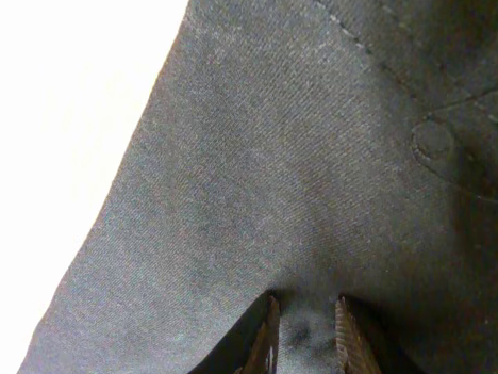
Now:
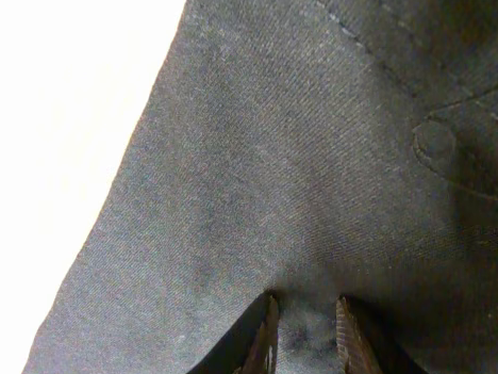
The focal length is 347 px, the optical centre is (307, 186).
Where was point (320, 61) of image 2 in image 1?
moved
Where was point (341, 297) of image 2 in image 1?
on the gripper
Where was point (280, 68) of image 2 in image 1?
moved
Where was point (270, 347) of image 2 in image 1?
on the gripper
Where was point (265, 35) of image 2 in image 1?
moved
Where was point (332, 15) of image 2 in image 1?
moved
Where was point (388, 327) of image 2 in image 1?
on the gripper
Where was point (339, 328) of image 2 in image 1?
on the gripper
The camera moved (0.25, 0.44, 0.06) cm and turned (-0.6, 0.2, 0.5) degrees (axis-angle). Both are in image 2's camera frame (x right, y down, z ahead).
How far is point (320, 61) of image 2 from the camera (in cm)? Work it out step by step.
Same point in image 1: it moved, so can't triangulate
Depth ≈ 6.7 cm
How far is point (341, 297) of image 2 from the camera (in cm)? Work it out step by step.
Same point in image 1: it moves with the camera, so can't triangulate
Depth ≈ 8.9 cm
